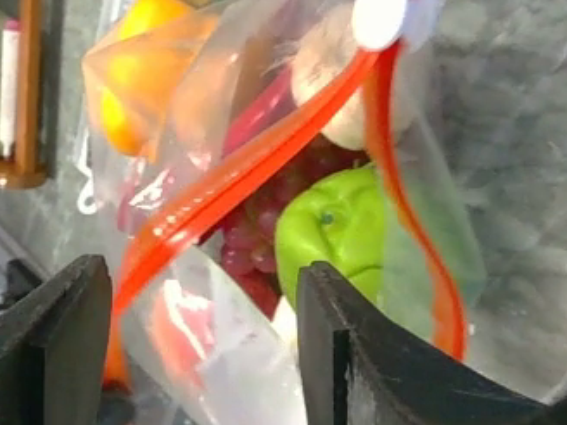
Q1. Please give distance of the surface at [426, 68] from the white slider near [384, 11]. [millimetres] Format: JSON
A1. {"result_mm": 127}

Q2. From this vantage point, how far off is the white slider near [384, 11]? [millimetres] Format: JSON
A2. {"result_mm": 173}

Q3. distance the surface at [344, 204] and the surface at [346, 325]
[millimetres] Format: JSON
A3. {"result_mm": 155}

